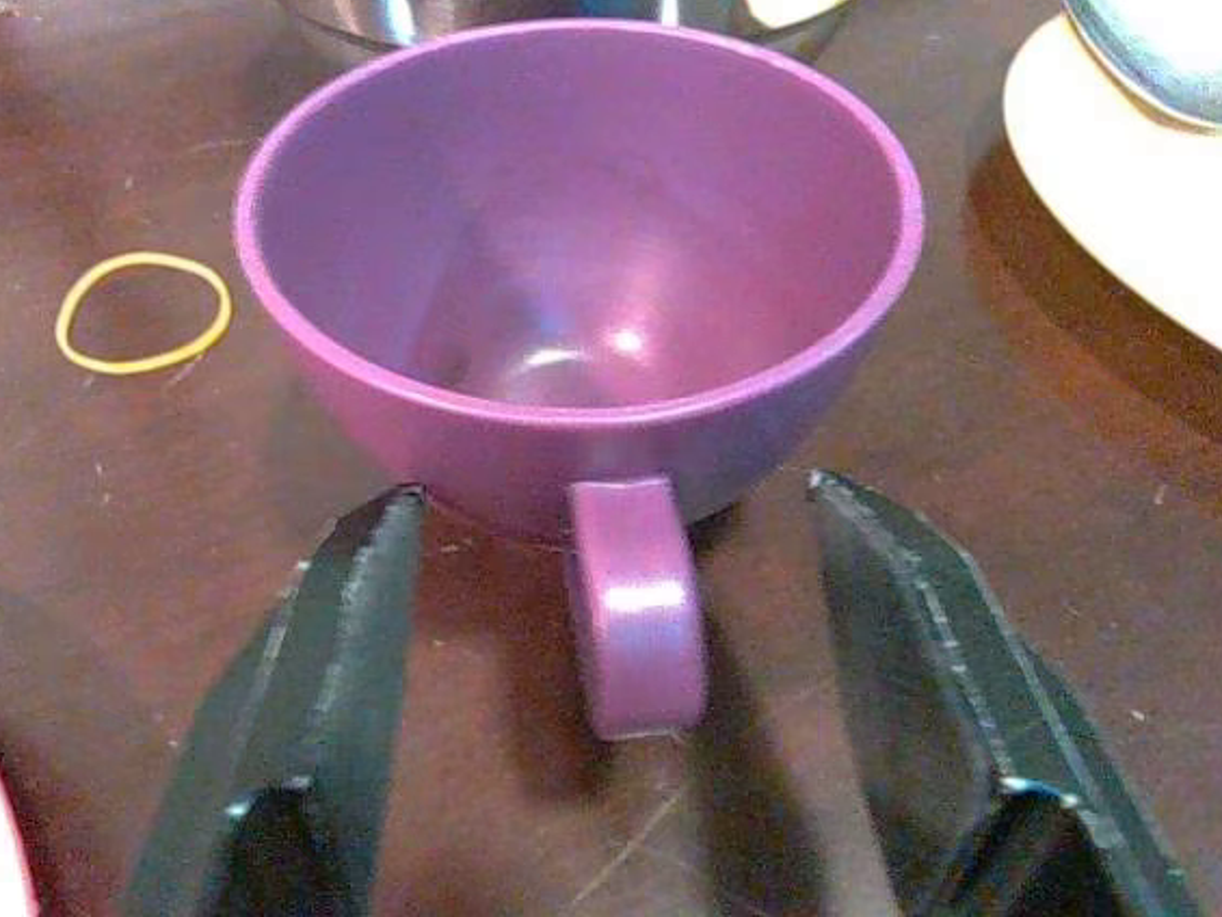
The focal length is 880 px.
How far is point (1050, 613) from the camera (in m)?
0.158
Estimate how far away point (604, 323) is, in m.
0.195
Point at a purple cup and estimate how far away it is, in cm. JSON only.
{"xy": [580, 290], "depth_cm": 19.5}
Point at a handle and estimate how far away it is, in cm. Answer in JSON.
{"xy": [632, 604], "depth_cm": 9.9}
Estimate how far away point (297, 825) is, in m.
0.066
